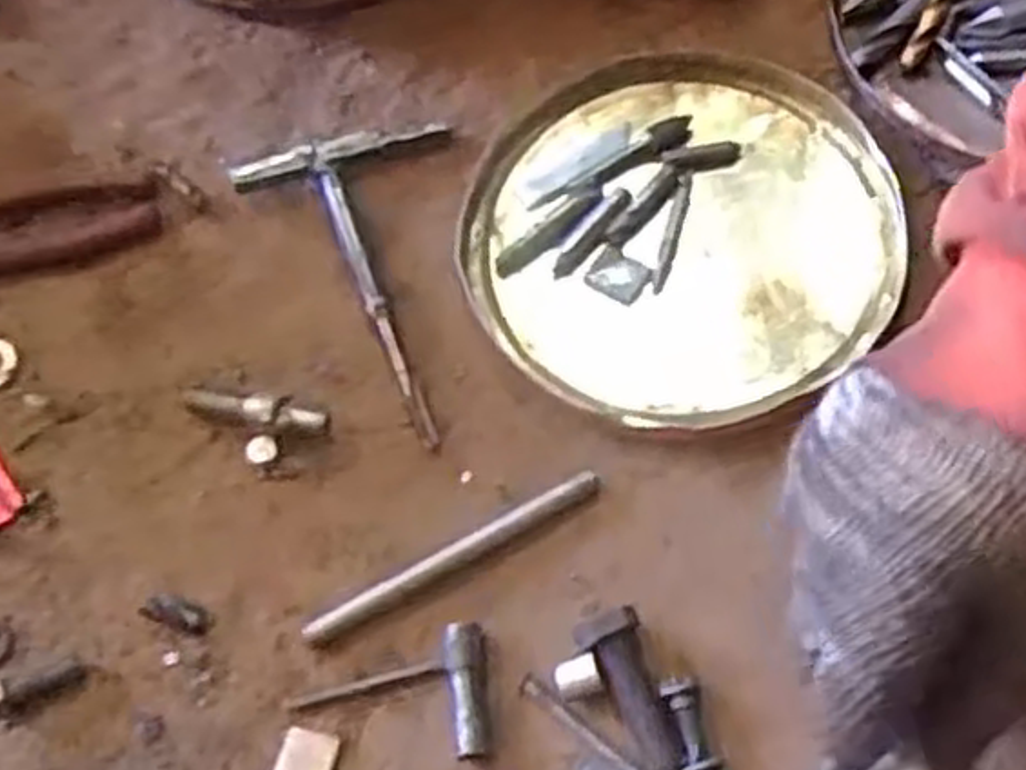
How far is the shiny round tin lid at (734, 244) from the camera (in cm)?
53.8
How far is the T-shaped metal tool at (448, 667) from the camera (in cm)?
44.6
